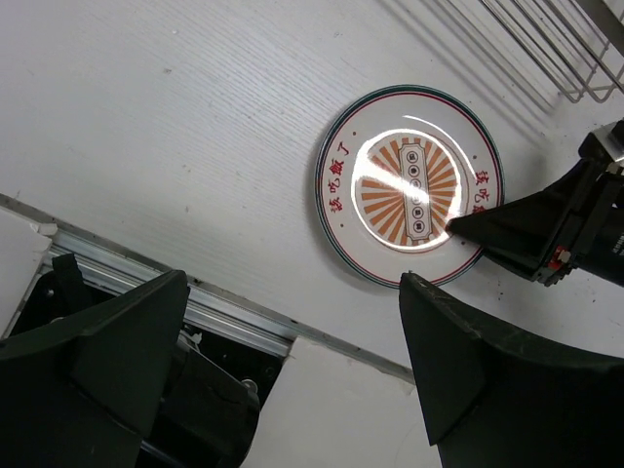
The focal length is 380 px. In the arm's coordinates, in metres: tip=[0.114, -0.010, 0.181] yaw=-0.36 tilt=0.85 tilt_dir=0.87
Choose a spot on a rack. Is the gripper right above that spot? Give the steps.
Rack: at (556, 50)
Going straight down, the gripper lands at: (222, 238)
Gap right in the picture ≈ 0.349 m
Gap up in the picture ≈ 0.189 m
Picture right, in the arm's axes = (cos(yaw), sin(yaw)) = (cos(-0.36), sin(-0.36)) = (0.936, -0.352)
Picture up, in the arm's axes = (-sin(yaw), cos(yaw)) = (0.352, 0.936)
Move = gap right · picture right + gap up · picture up = 0.349 · (0.936, -0.352) + 0.189 · (0.352, 0.936) = (0.393, 0.054) m
Goal = tip + move = (0.114, -0.010) + (0.393, 0.054) = (0.507, 0.044) m
Length of the move = √(0.393² + 0.054²) = 0.397 m
Lined up (within 0.02 m)? 0.397 ≥ 0.02, so no
